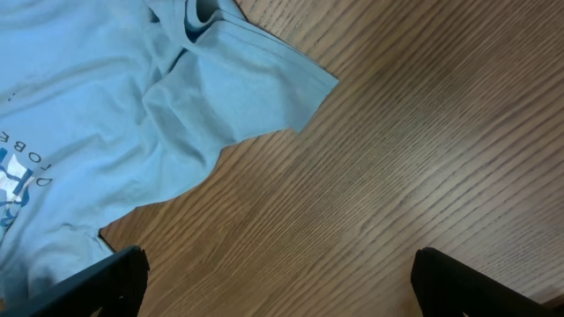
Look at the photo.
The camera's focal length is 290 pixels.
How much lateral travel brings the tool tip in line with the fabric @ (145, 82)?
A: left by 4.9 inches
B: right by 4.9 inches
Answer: A
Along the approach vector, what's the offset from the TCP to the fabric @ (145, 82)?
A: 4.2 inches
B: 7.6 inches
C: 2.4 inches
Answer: B
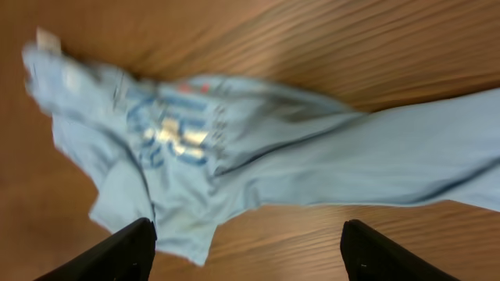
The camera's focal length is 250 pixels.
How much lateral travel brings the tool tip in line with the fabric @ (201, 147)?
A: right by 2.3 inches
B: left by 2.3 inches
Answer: B
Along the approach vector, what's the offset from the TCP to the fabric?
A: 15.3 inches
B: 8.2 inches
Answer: B
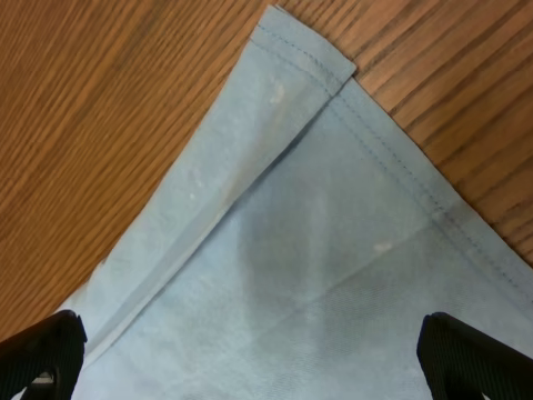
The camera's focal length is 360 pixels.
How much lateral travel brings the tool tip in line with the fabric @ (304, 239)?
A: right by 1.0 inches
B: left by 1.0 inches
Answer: A
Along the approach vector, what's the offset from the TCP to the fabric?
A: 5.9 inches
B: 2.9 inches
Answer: B
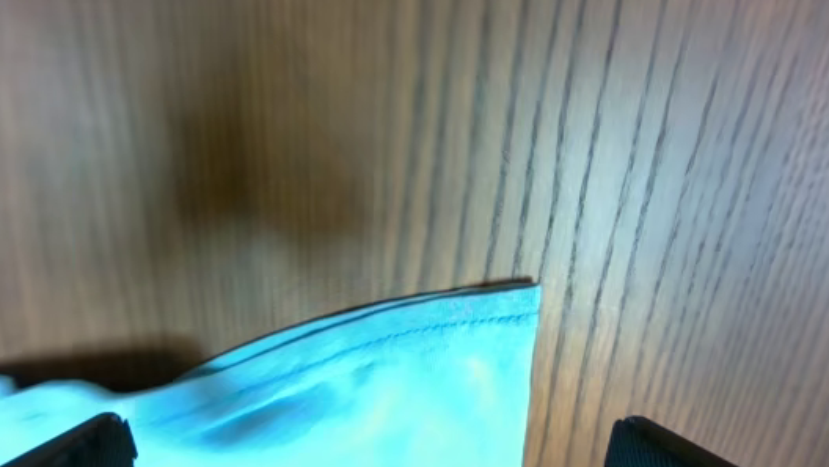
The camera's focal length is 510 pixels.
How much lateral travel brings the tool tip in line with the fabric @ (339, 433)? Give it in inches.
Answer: left by 0.4 inches
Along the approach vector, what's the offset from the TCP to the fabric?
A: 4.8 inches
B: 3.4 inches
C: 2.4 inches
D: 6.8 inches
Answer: C
